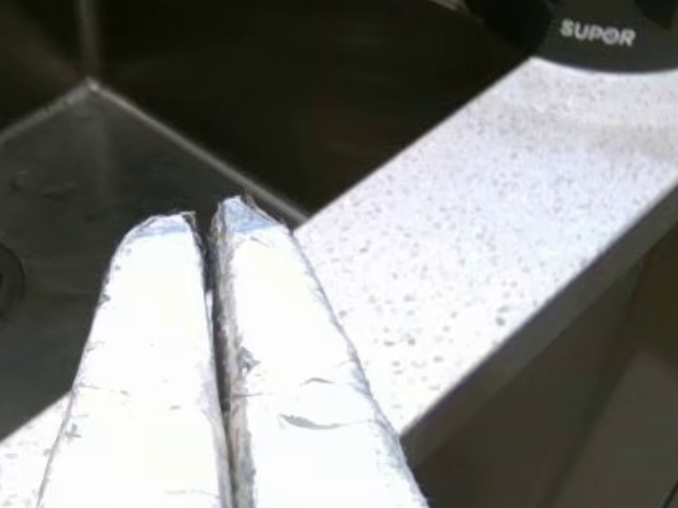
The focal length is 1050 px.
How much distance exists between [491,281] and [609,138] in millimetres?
116

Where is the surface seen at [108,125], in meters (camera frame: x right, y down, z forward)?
(-0.193, -0.107, 0.859)

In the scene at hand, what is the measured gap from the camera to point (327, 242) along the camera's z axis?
0.457m

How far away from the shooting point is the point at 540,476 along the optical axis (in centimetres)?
75.2

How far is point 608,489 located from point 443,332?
1.298 feet

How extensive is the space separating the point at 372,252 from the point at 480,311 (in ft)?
0.168

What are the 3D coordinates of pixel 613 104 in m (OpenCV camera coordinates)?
(0.128, -0.071, 0.545)

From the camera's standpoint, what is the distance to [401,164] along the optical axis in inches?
19.59

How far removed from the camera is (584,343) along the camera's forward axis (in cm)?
62.7

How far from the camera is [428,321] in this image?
1.414 ft

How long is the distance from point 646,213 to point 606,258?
0.032 m

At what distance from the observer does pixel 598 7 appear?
1.790 ft

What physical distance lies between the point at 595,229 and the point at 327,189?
12.48 inches

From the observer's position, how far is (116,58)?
85.7 centimetres

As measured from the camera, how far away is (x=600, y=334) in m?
0.642

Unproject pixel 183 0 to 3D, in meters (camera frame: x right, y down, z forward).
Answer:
(-0.116, -0.187, 0.772)

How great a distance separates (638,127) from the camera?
53.4cm
